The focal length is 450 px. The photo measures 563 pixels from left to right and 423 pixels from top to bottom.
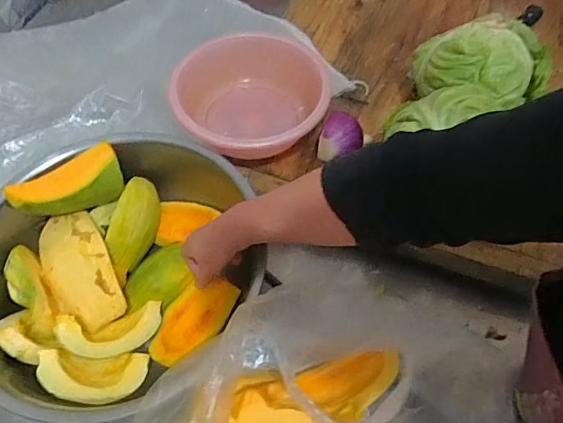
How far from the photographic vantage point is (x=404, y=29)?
904 mm

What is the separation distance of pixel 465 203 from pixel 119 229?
0.450 m

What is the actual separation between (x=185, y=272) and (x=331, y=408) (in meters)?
0.269

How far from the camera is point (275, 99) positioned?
2.545ft

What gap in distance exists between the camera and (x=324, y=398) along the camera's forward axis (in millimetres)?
521

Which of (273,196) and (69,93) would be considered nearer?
(273,196)

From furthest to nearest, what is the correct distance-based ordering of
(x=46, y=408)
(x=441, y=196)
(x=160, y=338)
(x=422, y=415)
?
(x=160, y=338) → (x=422, y=415) → (x=46, y=408) → (x=441, y=196)

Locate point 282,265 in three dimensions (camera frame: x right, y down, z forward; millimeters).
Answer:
(1, 80, 667)

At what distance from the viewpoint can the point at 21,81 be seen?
774 millimetres

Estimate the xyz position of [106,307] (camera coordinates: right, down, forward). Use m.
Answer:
(-0.230, 0.126, 0.585)

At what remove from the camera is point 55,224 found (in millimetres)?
625

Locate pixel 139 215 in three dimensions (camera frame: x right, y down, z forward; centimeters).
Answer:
(-20.4, 0.6, 63.9)

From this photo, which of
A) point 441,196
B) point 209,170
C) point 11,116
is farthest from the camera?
point 11,116

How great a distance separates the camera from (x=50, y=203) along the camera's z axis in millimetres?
582

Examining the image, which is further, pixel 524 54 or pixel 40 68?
pixel 40 68

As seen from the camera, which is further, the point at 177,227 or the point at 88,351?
the point at 177,227

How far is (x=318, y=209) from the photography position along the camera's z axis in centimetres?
44.4

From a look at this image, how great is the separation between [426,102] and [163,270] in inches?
16.57

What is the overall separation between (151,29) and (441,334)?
33.80 inches

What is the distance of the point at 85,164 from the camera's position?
615 millimetres

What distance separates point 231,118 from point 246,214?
0.282 metres

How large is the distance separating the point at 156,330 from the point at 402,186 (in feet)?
1.249

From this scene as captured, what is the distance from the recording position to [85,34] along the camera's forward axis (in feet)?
3.059
